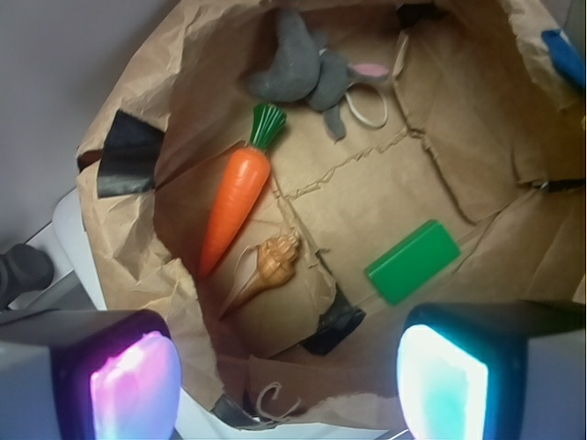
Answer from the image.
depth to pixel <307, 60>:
0.184 m
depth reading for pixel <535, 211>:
0.184 m
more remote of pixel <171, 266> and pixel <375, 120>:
pixel <375, 120>
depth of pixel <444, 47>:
0.209 m
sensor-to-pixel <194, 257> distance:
0.224 m
